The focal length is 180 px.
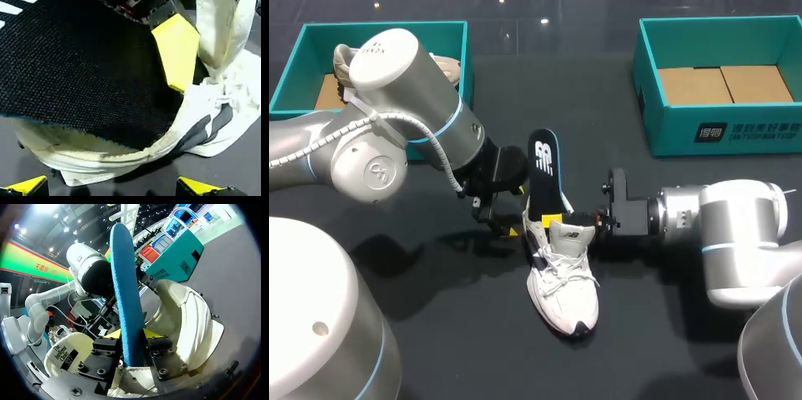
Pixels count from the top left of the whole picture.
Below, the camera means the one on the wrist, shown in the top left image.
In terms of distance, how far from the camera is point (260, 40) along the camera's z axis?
28.4cm

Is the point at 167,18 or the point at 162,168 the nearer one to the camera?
the point at 167,18

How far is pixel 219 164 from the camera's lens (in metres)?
0.174

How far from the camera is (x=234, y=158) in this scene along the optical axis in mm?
177

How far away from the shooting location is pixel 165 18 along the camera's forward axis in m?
0.094

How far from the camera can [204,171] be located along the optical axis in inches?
6.73

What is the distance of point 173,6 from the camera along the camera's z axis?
93 millimetres

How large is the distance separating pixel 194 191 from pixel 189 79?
0.061m

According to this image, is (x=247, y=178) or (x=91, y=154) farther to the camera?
(x=247, y=178)

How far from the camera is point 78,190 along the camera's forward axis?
16.0 centimetres

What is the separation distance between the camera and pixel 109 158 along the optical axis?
0.108m

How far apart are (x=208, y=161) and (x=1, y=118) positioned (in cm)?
27.3

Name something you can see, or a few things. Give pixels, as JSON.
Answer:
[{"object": "insole", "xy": [9, 42]}]

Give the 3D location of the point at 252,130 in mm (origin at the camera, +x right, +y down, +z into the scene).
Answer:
(164, 38, 193)

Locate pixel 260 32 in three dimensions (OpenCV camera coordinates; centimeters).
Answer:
(29.3, -15.6, 30.0)

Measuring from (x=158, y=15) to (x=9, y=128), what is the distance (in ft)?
0.711

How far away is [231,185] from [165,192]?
0.081 m
